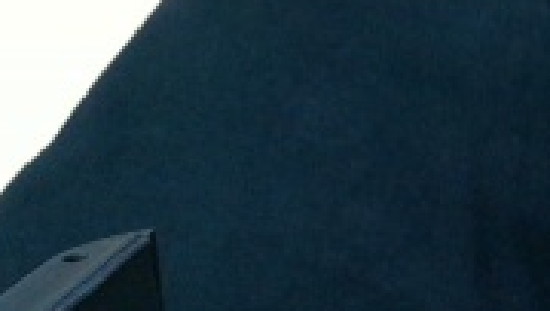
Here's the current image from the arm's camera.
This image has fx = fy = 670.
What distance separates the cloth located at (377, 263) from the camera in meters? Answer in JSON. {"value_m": 0.125}
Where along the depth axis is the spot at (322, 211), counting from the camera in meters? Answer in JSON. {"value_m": 0.136}
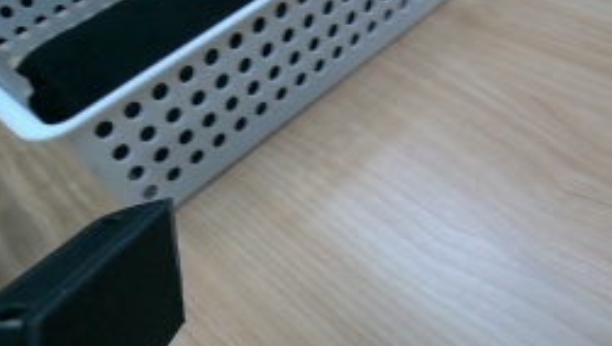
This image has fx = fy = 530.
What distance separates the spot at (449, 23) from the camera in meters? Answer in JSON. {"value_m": 0.356}
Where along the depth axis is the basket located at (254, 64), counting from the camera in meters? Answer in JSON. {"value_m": 0.285}
